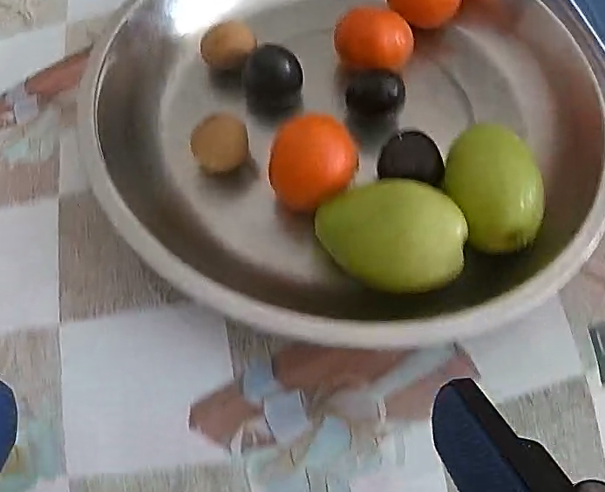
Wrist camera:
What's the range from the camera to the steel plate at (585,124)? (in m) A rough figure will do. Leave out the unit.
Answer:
0.21
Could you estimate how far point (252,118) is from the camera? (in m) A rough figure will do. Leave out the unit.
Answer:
0.24
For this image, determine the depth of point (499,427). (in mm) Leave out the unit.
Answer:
91
